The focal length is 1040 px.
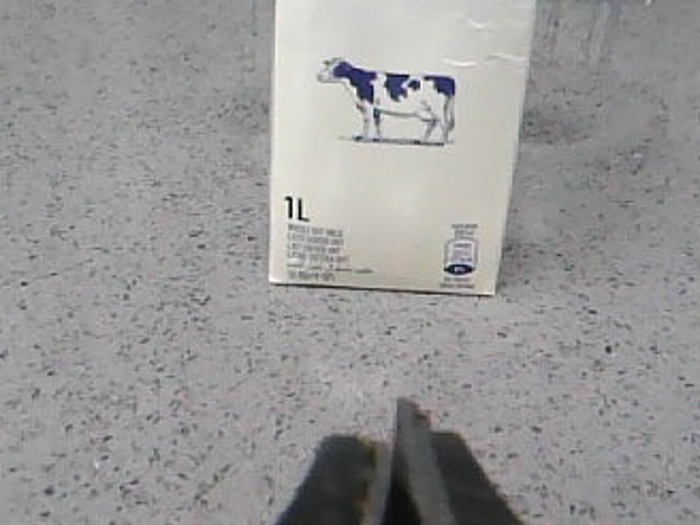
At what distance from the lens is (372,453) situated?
0.112 metres

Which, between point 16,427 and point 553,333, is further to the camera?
point 553,333

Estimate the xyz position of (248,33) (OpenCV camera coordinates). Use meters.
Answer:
(-0.048, -0.108, 0.496)

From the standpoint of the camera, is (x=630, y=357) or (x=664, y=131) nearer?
(x=630, y=357)

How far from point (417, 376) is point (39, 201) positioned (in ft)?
0.508

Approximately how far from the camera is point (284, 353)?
1.037ft

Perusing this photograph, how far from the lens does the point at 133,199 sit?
378mm

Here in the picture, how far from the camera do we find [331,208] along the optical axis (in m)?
0.319

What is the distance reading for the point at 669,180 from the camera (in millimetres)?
407

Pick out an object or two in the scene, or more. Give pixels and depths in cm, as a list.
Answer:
- milk [400, 56]: 28.5 cm

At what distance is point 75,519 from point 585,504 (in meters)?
0.131

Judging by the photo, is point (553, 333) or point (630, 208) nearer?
point (553, 333)

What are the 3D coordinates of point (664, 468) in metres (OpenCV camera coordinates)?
(0.087, 0.057, 0.285)

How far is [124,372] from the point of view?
30.7 centimetres

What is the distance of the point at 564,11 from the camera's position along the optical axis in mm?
538

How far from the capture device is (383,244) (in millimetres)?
327

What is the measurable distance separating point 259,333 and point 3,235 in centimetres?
10.0

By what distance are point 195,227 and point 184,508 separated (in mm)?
125
